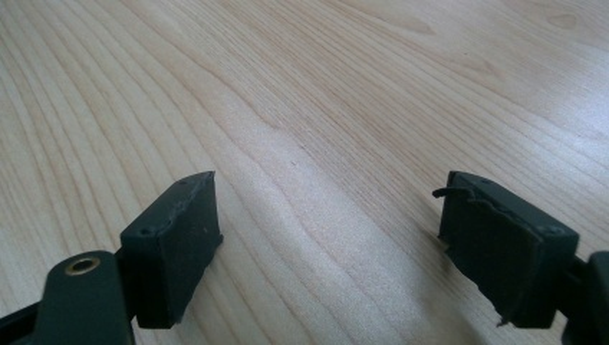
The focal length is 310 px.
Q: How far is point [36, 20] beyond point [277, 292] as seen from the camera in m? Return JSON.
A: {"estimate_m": 0.064}
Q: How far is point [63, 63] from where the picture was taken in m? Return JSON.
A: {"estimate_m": 0.144}
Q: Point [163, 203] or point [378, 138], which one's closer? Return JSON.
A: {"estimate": "point [163, 203]"}
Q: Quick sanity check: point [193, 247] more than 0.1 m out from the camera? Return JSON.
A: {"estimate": false}
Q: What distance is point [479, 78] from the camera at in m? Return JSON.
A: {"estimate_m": 0.138}
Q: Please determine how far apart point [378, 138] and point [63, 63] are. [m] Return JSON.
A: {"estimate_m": 0.147}
